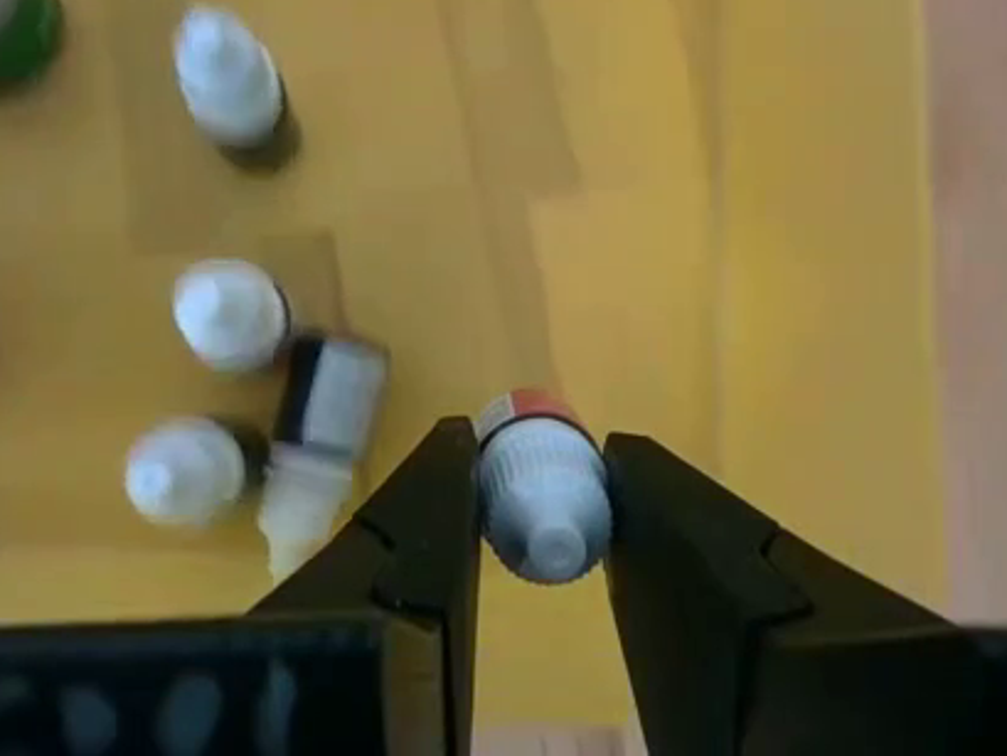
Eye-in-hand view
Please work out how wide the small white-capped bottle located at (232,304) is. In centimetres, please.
Roughly 2.1 cm.

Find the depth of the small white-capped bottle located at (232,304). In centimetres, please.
Roughly 13.2 cm.

